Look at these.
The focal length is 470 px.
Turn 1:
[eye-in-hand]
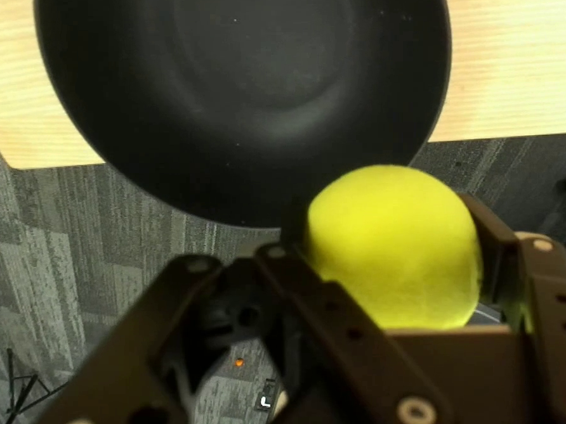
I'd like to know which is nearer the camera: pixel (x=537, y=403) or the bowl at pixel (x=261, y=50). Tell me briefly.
Pixel (x=537, y=403).

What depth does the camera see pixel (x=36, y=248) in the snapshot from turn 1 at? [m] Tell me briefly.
Looks like 1.658 metres.

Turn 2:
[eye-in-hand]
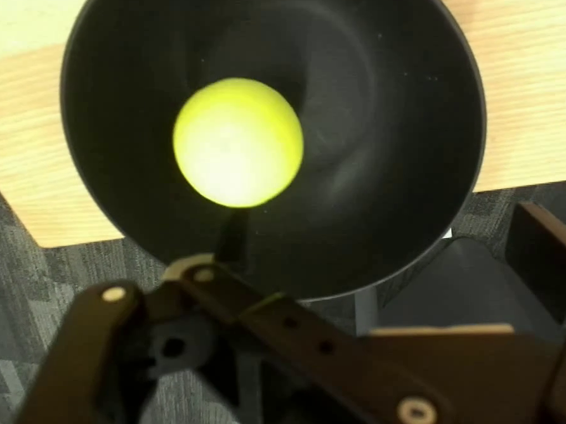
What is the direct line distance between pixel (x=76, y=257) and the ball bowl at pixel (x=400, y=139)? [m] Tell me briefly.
~1.487 metres

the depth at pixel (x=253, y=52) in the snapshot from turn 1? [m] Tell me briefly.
Somewhere near 0.257 metres.

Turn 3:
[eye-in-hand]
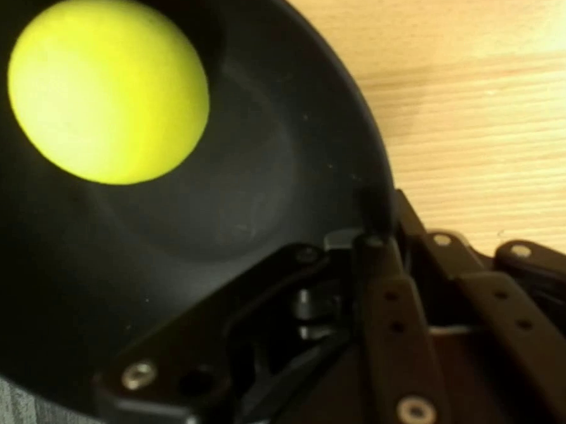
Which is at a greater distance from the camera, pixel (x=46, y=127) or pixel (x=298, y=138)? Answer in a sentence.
Pixel (x=298, y=138) is further.

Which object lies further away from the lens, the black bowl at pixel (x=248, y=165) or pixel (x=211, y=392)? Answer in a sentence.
The black bowl at pixel (x=248, y=165), it's more distant.

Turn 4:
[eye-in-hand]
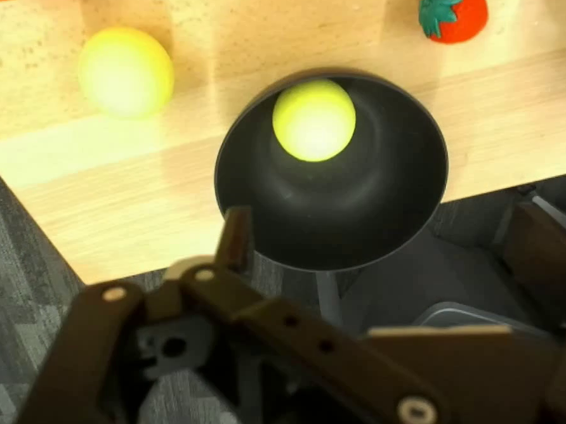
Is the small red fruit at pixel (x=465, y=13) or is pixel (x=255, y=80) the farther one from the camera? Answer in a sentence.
It's pixel (x=255, y=80).

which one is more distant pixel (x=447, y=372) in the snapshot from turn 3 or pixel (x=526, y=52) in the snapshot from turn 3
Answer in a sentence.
My answer is pixel (x=526, y=52) in the snapshot from turn 3.

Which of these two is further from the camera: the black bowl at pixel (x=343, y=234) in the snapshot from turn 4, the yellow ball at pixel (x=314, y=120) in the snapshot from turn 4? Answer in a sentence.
The black bowl, it's more distant.

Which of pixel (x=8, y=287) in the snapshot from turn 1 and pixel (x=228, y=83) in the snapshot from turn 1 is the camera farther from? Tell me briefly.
Pixel (x=8, y=287) in the snapshot from turn 1.

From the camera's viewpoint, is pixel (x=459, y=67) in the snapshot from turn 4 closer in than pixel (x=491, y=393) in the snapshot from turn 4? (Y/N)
N.

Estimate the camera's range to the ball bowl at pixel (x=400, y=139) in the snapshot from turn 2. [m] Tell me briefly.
Around 0.232 metres.

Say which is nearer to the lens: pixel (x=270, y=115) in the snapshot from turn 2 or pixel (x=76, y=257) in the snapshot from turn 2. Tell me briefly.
Should be pixel (x=270, y=115) in the snapshot from turn 2.

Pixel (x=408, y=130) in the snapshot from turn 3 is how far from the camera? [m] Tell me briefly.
Approximately 0.188 metres.

